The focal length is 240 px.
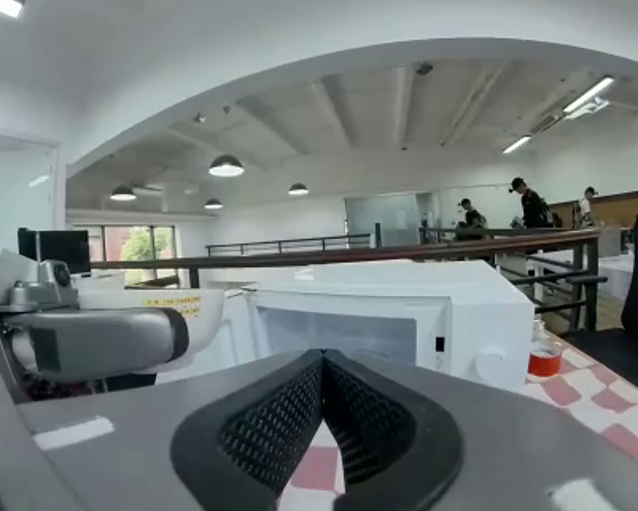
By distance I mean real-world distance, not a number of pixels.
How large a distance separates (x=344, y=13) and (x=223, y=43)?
34.26 inches

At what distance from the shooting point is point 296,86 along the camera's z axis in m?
3.279

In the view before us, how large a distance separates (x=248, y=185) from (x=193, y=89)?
15.185 ft

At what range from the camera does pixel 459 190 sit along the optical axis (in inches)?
190.97

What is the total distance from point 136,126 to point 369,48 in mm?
1927

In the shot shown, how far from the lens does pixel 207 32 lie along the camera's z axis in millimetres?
1275

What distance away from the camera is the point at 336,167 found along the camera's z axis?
544.9 centimetres

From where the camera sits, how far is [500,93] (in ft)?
9.856

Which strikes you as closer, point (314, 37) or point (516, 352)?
point (516, 352)

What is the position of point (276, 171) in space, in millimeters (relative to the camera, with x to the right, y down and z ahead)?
(-1087, -2091, 5708)

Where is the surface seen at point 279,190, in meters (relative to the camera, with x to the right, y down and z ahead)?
(-0.996, -1.605, 5.761)

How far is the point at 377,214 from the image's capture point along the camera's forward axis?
5706 millimetres

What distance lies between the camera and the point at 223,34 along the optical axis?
1244 millimetres

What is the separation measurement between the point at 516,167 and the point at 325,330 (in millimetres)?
6245

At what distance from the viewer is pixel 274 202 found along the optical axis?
5.823 meters

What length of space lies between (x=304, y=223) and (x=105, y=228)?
496.2 cm

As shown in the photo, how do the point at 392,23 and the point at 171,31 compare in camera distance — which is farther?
the point at 171,31

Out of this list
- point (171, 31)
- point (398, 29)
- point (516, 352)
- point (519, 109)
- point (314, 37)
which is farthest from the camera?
point (519, 109)

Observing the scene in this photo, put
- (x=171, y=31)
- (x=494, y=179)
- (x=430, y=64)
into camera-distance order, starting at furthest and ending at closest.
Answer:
(x=494, y=179), (x=430, y=64), (x=171, y=31)

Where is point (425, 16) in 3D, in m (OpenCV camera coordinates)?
(0.620, -1.367, 0.921)

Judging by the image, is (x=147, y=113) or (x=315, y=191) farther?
(x=315, y=191)

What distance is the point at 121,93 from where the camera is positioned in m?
1.576

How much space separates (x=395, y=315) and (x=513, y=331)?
0.147 m
